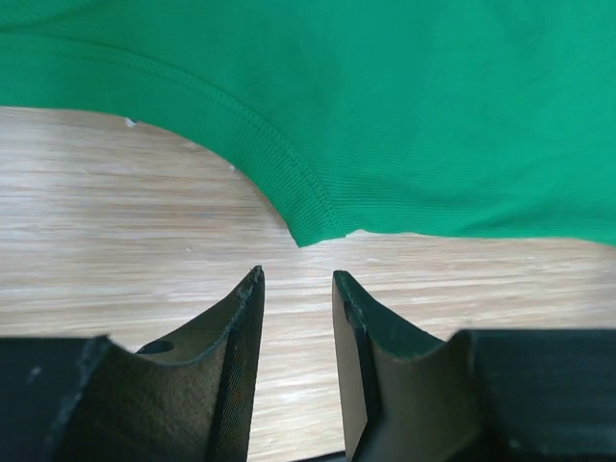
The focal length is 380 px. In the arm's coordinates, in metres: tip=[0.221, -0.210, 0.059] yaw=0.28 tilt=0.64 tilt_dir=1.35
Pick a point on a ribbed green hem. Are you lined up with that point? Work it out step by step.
Ribbed green hem: at (48, 72)
Where the gripper would land if lowered vertically: (270, 242)
Error right in the image: about -0.082 m
Error up in the image: about 0.077 m
Image right, in the arm's axes = (cos(yaw), sin(yaw)) = (cos(0.28), sin(0.28)) = (0.961, 0.276)
Image up, in the arm's axes = (-sin(yaw), cos(yaw)) = (-0.276, 0.961)
Move = error right * image right + error up * image up = -0.082 * (0.961, 0.276) + 0.077 * (-0.276, 0.961) = (-0.100, 0.051) m
Target = tip + move = (0.221, -0.210) + (-0.100, 0.051) = (0.121, -0.159) m
Length of the move = sqrt((-0.100)^2 + 0.051^2) = 0.112 m
Lined up (within 0.02 m)? 0.112 >= 0.02, so no
